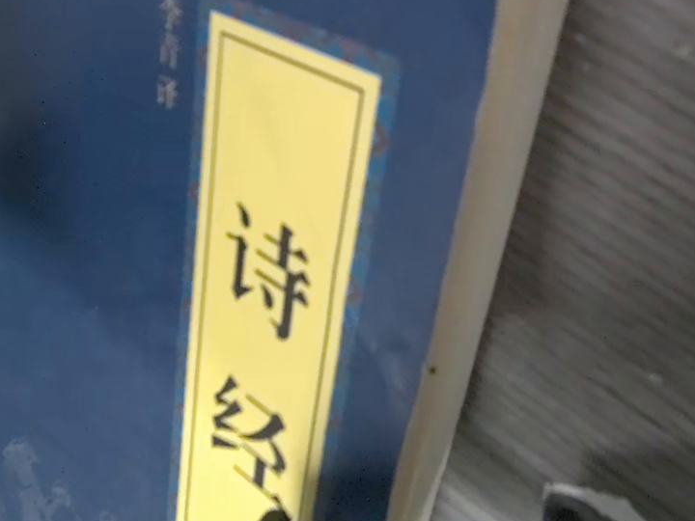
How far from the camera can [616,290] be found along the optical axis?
8.7cm

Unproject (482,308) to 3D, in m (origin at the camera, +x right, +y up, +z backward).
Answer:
(0.019, -0.006, -0.091)

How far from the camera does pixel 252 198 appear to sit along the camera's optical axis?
94 mm

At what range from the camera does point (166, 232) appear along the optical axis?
107 mm

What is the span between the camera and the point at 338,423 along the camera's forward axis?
0.098m

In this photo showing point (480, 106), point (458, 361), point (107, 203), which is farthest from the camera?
point (107, 203)

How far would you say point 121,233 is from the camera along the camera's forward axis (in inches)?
4.50

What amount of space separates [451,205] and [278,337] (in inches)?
1.41

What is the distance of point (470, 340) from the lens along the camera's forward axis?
93mm

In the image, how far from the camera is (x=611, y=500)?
0.098 meters

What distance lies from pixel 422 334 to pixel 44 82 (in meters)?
0.077

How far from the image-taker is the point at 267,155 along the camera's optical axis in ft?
0.295

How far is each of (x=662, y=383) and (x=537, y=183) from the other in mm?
31

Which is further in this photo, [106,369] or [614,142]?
[106,369]

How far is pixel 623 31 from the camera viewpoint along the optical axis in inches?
2.95

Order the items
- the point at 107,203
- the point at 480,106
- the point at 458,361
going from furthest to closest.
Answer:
the point at 107,203, the point at 458,361, the point at 480,106

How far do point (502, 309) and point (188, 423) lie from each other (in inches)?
2.24

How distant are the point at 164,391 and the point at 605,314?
0.075m

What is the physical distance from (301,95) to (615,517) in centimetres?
7.4

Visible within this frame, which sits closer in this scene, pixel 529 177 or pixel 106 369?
pixel 529 177

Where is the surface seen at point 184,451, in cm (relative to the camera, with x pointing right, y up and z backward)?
(-2.7, -3.0, -12.2)

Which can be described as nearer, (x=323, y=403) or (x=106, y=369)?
(x=323, y=403)

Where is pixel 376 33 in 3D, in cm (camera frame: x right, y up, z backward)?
(0.4, 2.5, -7.5)
